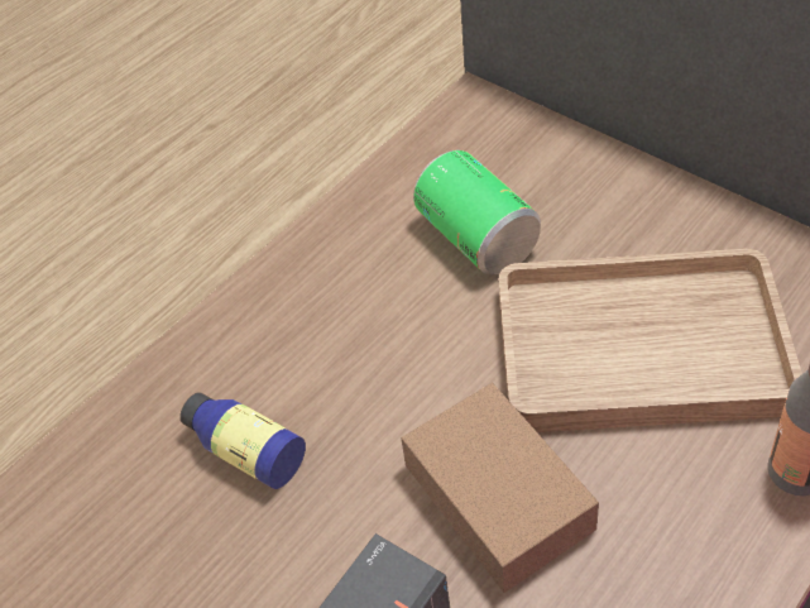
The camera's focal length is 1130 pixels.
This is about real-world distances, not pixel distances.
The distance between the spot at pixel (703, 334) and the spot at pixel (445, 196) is 26.4 centimeters.
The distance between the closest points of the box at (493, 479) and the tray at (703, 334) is 0.5 centimeters.
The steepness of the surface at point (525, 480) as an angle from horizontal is 0°.
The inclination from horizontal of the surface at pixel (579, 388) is 0°.
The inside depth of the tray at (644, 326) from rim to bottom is 2.1 centimeters.
